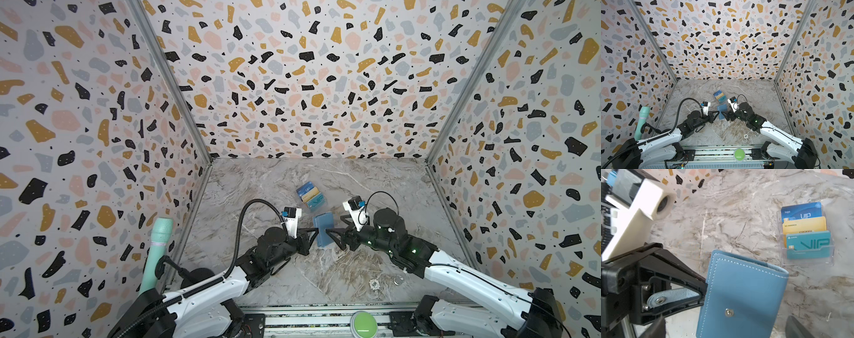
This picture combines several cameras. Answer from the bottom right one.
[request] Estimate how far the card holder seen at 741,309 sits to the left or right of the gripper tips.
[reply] 0.018 m right
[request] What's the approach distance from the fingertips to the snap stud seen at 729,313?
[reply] 0.042 m
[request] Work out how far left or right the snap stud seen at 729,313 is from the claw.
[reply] 0.005 m right
